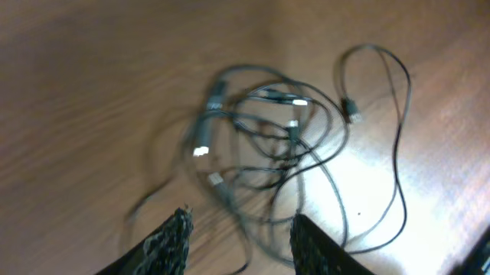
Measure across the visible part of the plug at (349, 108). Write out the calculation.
Actual span ≈ 3.7 cm
Edges: (345, 97), (355, 122)
Span in pixels = √((355 - 345)² + (122 - 97)²) = 27 px
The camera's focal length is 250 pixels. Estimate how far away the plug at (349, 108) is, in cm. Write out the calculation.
Depth = focal length · actual span / span in pixels = 250 · 3.7 / 27 = 34.3 cm
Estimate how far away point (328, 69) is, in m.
0.326
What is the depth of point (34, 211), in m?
0.215
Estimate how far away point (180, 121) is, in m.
0.260
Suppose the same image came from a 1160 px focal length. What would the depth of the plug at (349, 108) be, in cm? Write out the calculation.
Depth = focal length · actual span / span in pixels = 1160 · 3.7 / 27 = 159.0 cm
